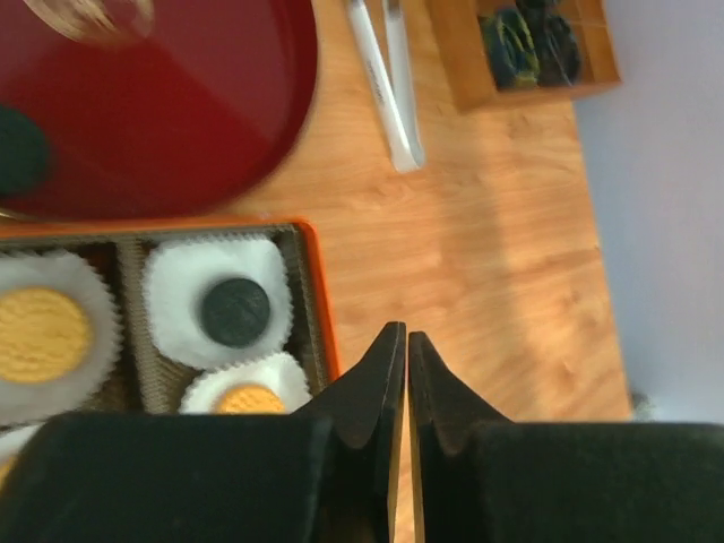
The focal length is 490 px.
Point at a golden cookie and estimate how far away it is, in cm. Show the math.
Position in the image: (29, 334)
Opposite edges: (31, 287), (31, 382)
Apparent size = 382 - 287 = 95 px
True size: about 4.6 cm
Distance = focal length * true size / apparent size = 490 * 4.6 / 95 = 23.7 cm
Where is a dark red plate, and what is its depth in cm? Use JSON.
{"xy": [170, 113], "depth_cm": 30.9}
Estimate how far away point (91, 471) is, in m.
0.03
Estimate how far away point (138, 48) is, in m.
0.30
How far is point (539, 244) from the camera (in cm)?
60.2
